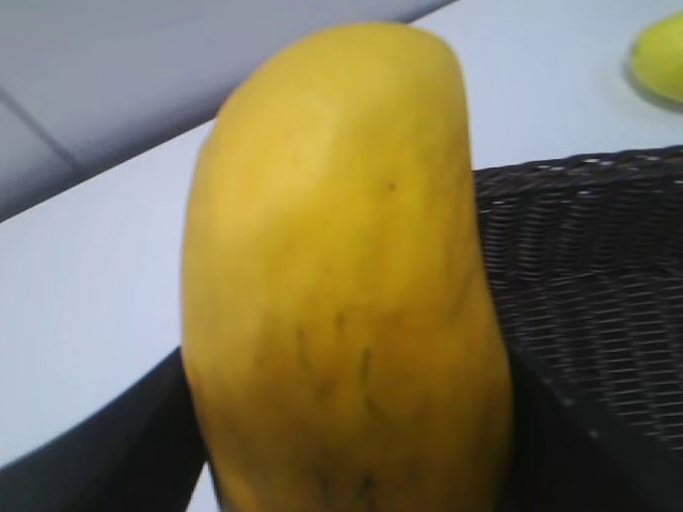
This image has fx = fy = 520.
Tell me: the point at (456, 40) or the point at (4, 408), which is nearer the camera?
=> point at (4, 408)
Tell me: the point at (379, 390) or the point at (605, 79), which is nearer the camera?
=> point at (379, 390)
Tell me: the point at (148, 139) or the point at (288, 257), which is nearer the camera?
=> point at (288, 257)
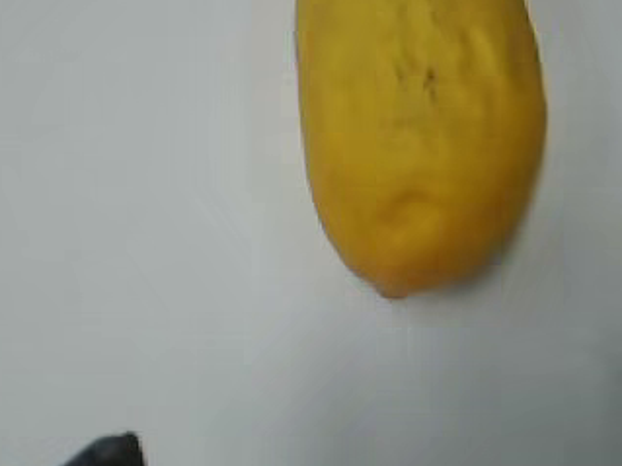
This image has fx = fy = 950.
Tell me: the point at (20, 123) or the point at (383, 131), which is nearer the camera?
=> point at (383, 131)
